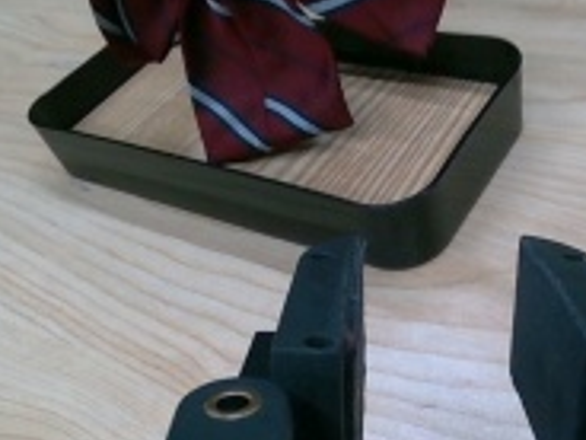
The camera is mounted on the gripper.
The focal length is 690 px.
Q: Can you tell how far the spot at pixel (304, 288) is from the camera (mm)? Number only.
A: 89
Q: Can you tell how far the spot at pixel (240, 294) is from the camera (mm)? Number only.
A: 243
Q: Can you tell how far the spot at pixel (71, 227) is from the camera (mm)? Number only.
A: 303
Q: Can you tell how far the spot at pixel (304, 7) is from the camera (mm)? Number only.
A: 255
